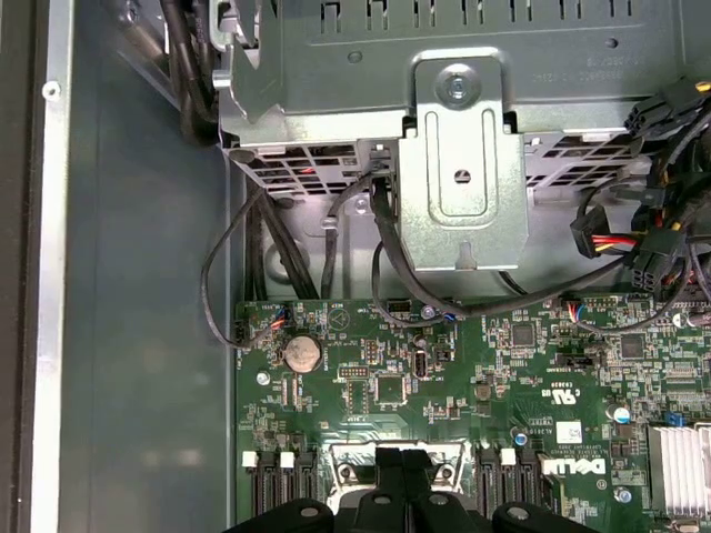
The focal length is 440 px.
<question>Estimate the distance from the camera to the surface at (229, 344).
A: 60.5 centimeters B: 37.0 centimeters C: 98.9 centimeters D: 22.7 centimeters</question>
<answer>D</answer>
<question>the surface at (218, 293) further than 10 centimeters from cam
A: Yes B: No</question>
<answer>A</answer>
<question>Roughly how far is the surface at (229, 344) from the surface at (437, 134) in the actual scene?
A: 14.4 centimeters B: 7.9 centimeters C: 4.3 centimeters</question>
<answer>A</answer>
